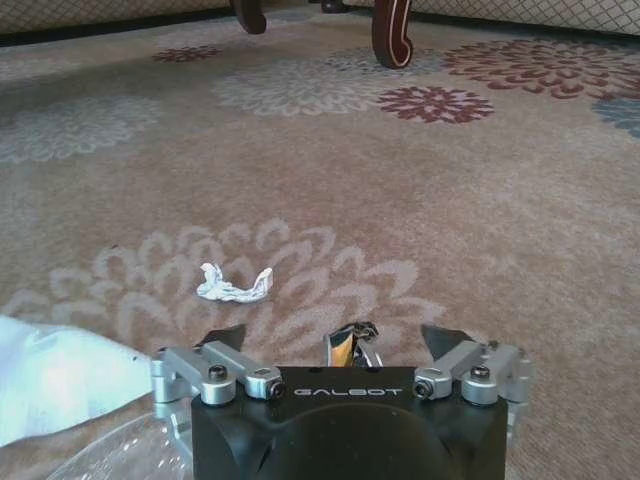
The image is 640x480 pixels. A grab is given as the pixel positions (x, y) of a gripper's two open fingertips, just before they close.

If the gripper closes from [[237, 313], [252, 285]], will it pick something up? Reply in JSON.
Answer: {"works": true}

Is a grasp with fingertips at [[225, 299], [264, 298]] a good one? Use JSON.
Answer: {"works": false, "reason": "too_narrow"}

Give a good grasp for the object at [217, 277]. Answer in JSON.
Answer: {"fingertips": [[245, 321], [274, 276]]}

